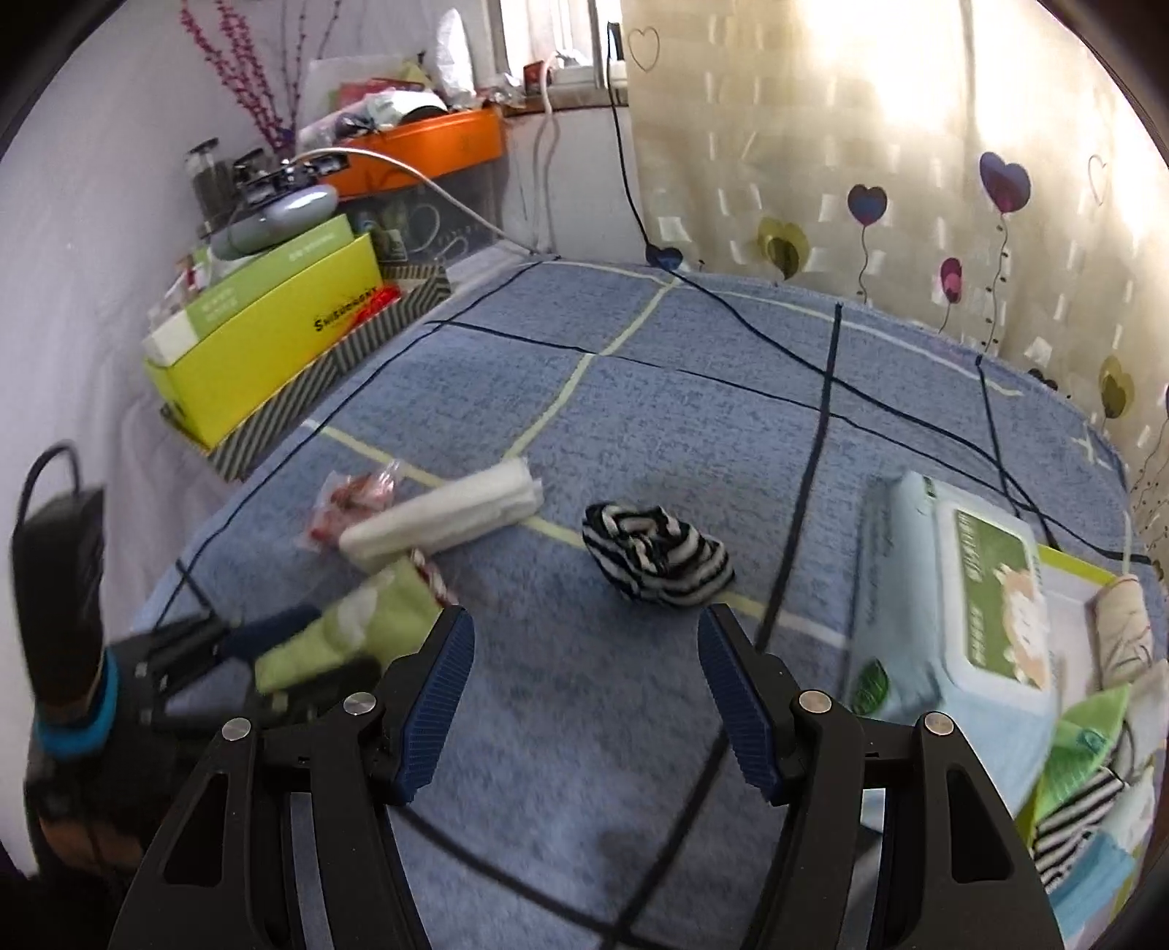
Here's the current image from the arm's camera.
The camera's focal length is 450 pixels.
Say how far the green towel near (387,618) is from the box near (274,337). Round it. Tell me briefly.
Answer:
Close to 35 cm.
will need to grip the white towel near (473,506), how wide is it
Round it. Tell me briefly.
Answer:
Looks like 3 cm.
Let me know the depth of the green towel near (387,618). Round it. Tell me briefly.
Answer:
About 17 cm.
